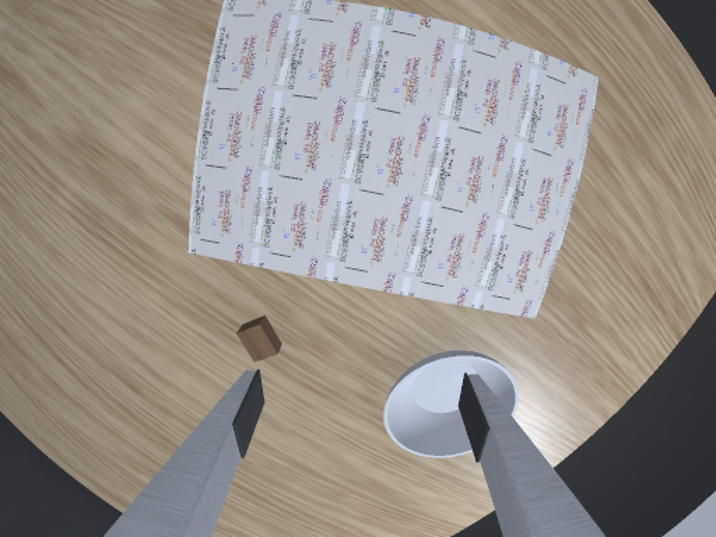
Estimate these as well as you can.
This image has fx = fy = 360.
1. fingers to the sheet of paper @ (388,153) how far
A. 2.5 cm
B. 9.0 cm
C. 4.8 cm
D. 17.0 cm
D. 17.0 cm
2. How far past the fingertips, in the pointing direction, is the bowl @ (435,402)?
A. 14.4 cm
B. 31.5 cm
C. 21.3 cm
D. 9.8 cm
A. 14.4 cm
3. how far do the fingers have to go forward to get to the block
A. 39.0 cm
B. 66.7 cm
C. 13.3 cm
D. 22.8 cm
C. 13.3 cm
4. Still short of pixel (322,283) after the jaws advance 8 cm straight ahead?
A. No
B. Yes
B. Yes
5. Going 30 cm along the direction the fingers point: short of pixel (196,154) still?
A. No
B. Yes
A. No
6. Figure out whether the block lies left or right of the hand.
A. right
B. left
B. left
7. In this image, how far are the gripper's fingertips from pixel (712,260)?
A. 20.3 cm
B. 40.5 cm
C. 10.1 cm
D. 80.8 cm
B. 40.5 cm
